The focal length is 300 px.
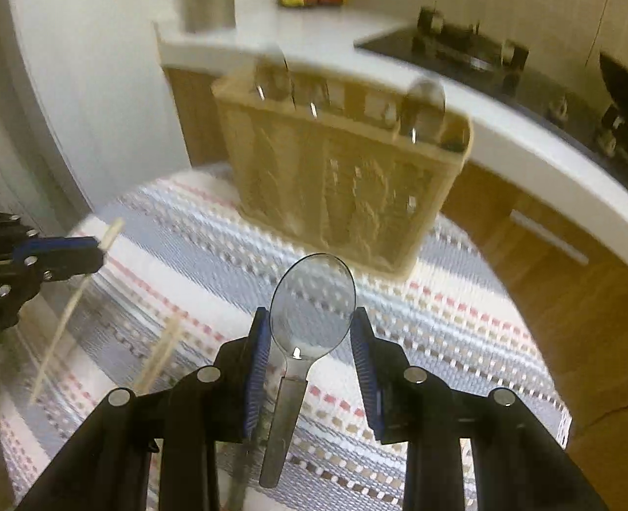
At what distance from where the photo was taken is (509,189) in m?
0.298

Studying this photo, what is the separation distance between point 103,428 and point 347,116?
0.252 meters

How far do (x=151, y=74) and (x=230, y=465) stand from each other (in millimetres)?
598

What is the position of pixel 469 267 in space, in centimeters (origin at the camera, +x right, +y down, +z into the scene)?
(15.8, 1.3, 27.7)

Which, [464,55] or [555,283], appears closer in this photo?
[555,283]

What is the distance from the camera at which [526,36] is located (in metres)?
0.472

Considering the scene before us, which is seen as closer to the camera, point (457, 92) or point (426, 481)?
point (426, 481)

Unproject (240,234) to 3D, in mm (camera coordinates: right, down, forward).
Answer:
(-74, -21, 298)

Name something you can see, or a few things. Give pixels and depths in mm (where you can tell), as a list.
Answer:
- clear plastic spoon [313,305]
- woven utensil basket [339,192]: 211 mm

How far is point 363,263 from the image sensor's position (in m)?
0.271

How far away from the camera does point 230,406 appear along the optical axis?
0.070m

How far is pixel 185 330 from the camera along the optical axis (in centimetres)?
24.0

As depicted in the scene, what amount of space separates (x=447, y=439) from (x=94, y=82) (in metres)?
0.577

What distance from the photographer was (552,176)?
0.798 ft

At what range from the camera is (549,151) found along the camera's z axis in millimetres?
245

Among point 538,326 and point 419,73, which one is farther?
point 538,326

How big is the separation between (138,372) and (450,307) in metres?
0.285

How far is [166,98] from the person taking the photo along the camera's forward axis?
49.0 centimetres
